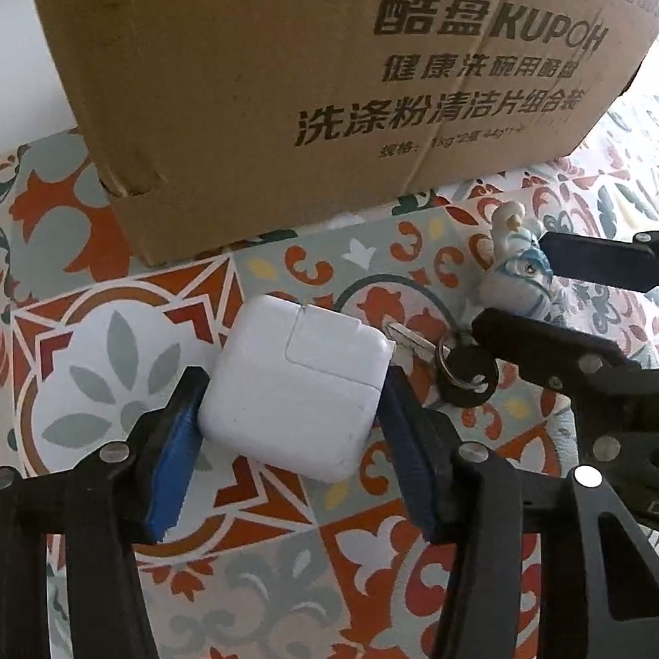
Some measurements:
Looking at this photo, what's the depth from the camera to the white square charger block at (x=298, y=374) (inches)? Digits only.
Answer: 3.9
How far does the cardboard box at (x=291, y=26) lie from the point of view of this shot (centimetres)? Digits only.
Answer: 7.1
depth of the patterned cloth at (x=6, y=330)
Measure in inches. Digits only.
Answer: 5.0
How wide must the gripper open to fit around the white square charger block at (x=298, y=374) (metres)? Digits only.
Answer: 0.042
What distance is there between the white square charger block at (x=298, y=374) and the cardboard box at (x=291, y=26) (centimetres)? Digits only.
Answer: 8.1
